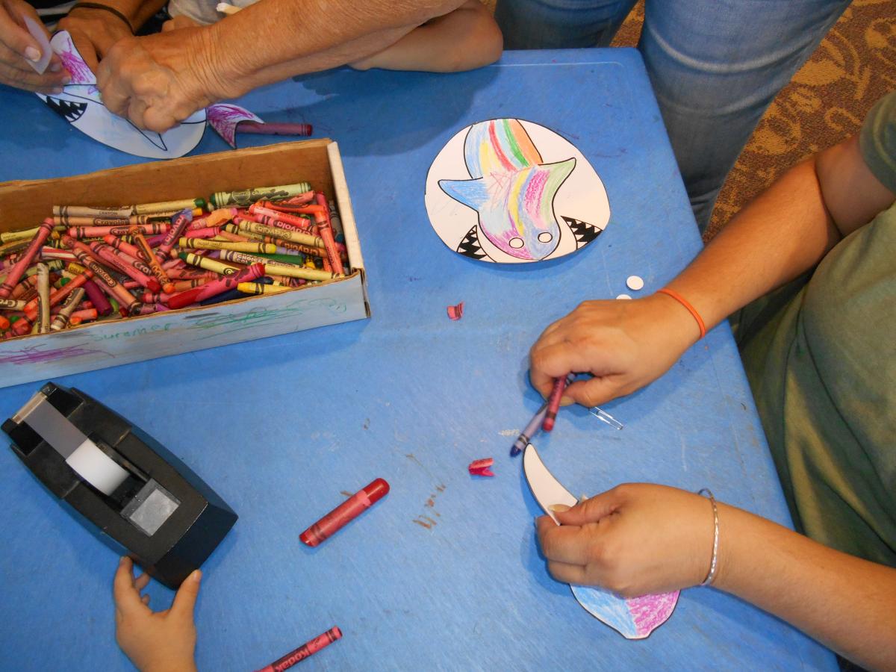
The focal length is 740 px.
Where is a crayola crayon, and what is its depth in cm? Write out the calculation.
Pixel: (257, 194)
Edges: (209, 201), (310, 187)
Size in the image = sqrt((310 - 209)**2 + (201 - 187)**2) = 102 px
Real size ~ 9.0 cm
Depth = focal length * real size / size in the image = 740 * 9.0 / 102 = 65.3 cm
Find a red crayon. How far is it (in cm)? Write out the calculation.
Pixel: (345, 512)
Edges: (303, 543), (387, 483)
Size in the image = sqrt((387 - 303)**2 + (543 - 483)**2) = 103 px
Real size ~ 7.7 cm
Depth = focal length * real size / size in the image = 740 * 7.7 / 103 = 55.3 cm
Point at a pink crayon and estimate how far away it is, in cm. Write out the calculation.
Pixel: (118, 230)
Edges: (68, 233), (169, 228)
Size in the image = sqrt((169 - 68)**2 + (233 - 228)**2) = 101 px
Real size ~ 8.7 cm
Depth = focal length * real size / size in the image = 740 * 8.7 / 101 = 63.7 cm
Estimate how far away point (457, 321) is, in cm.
62.9
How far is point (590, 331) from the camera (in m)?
0.58
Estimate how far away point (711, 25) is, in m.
0.68
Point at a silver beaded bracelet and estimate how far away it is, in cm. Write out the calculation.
Pixel: (714, 538)
Edges: (711, 490), (711, 584)
Size in the image = 584 - 490 = 94 px
Real size ~ 6.6 cm
Depth = focal length * real size / size in the image = 740 * 6.6 / 94 = 52.0 cm
